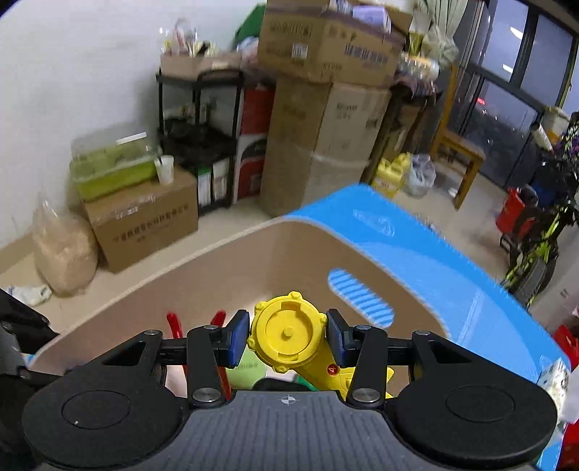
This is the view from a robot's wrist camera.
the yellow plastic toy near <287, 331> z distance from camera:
13 cm.
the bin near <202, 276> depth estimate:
22 cm.
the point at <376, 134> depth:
102 cm.
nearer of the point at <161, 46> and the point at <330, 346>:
The point at <330, 346>.
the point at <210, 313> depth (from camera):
26 cm.
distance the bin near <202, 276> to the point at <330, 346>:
13 cm.
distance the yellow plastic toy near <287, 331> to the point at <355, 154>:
102 cm.
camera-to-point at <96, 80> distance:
64 cm.
